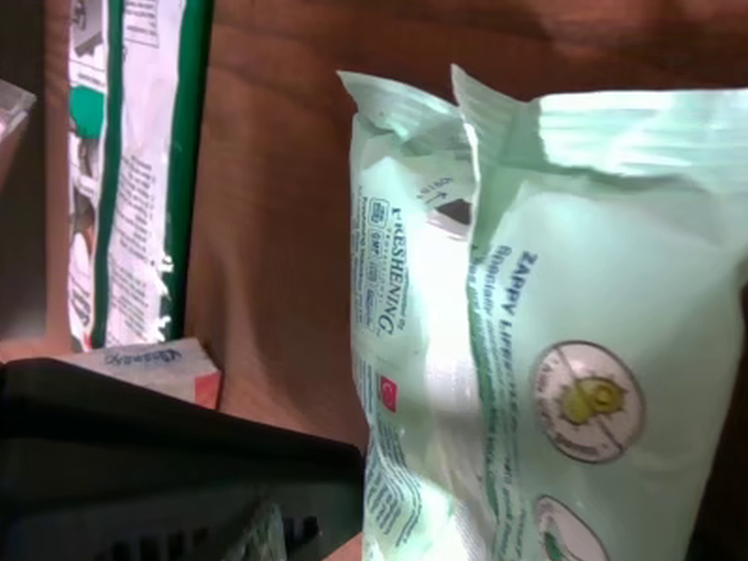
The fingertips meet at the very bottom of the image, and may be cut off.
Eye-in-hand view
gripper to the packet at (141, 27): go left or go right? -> left
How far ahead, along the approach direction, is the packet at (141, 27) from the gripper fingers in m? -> 0.176
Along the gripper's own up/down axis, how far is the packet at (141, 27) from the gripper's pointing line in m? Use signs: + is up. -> 0.078
